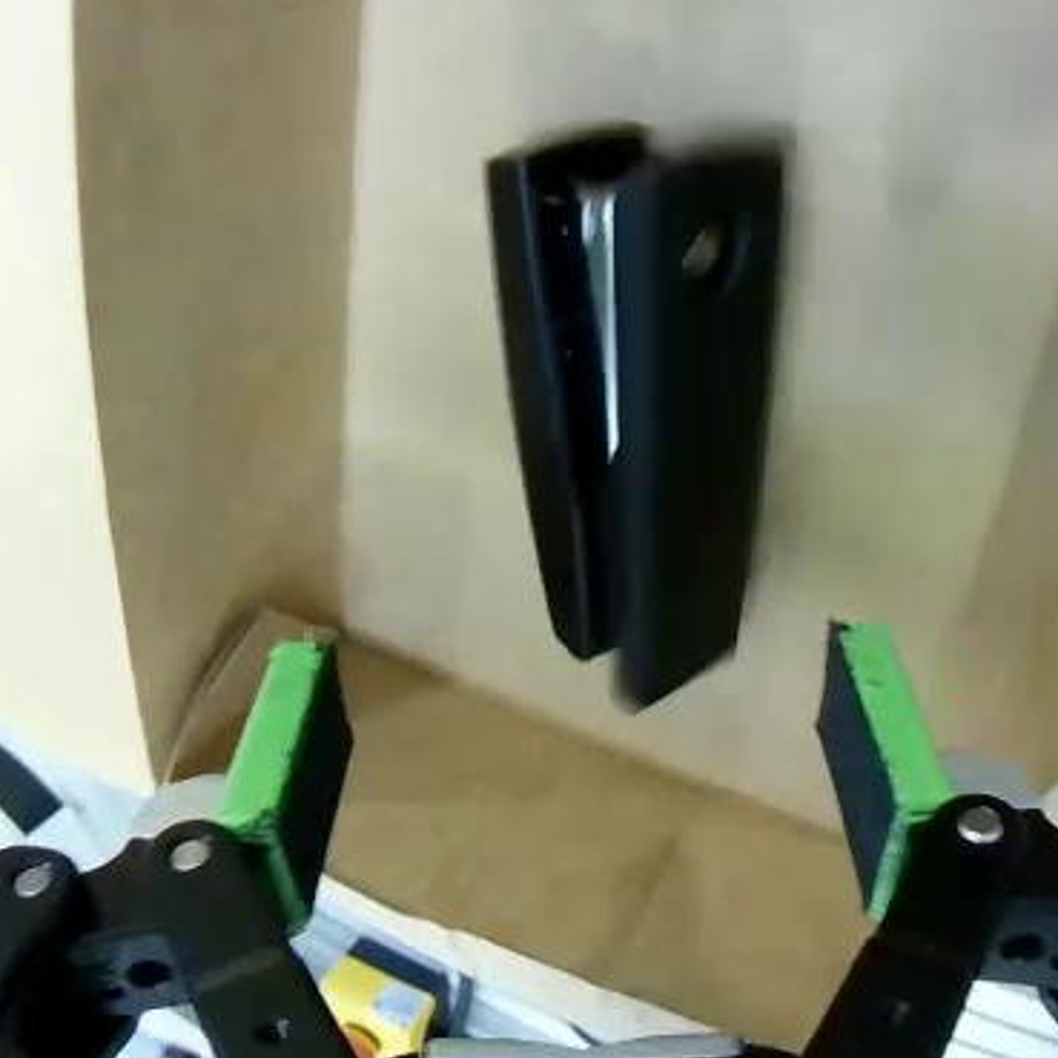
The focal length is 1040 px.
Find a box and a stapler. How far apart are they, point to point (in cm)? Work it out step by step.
Box: at (225, 222), depth ≈ 21.2 cm
Stapler: at (637, 425), depth ≈ 19.8 cm
Difference in the image plane ≈ 9.5 cm
Depth difference = 21.2 − 19.8 = 1.4 cm
Distance = √(difference in the image plane² + depth difference²) = √(9.5² + 1.4²) = 9.6 cm
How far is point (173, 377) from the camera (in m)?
0.212
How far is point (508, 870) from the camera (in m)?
0.236
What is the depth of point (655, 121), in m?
0.208
